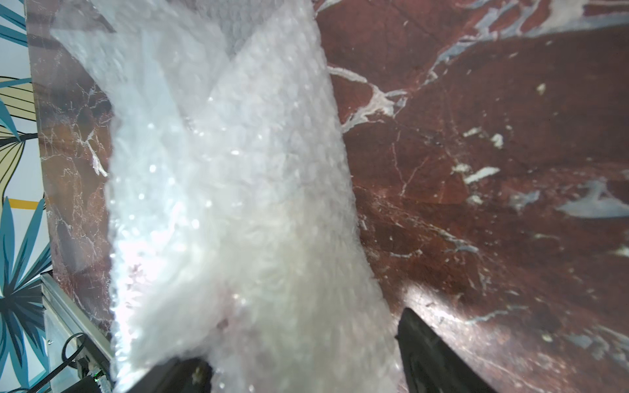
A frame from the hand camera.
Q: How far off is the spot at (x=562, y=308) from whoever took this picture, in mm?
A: 91mm
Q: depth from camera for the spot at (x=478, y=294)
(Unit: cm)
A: 10.3cm
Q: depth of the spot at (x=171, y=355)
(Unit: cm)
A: 6.8cm
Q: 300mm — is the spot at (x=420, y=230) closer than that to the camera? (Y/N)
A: Y
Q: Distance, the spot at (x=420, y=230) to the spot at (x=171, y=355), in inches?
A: 4.4in
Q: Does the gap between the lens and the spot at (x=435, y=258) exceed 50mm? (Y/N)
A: Y
